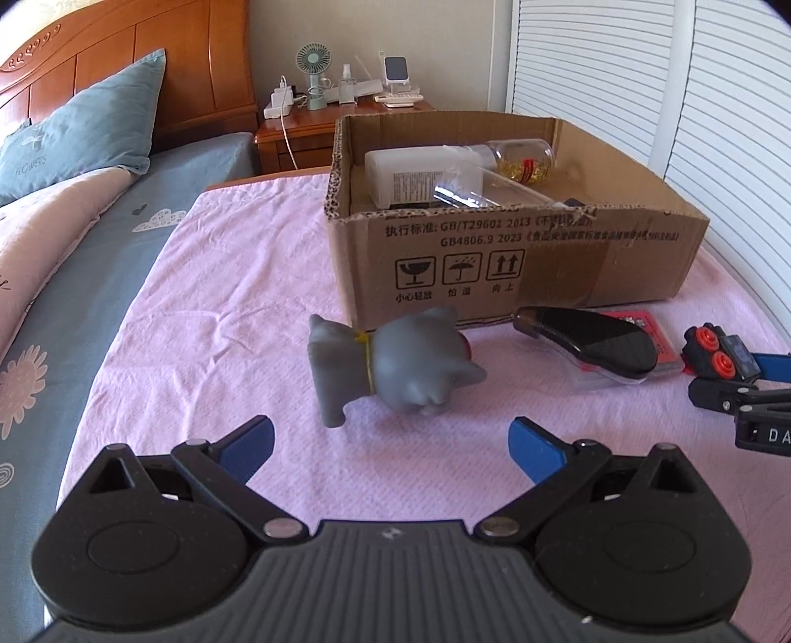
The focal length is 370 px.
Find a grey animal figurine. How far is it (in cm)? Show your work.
Location: (413, 362)
Edges: (312, 372), (470, 352)
Span in pixels = sqrt((470 - 312)^2 + (372 - 352)^2) = 159 px
Real span: about 6.8 cm
Distance from the camera = focal length * real span / span in pixels = 370 * 6.8 / 159 = 15.8 cm
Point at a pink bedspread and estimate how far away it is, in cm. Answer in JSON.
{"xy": [207, 351], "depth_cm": 21.0}
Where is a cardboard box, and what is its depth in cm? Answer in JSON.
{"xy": [630, 246], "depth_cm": 18.4}
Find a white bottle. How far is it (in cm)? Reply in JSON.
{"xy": [399, 177], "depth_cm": 25.1}
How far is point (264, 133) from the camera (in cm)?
76.1
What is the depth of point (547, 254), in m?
0.183
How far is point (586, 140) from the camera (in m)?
0.305
